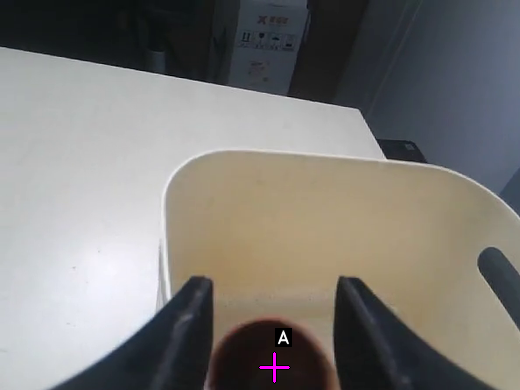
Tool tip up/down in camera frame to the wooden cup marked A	Down
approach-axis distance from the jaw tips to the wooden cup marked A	14.8 centimeters
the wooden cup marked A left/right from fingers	0.1 centimeters left
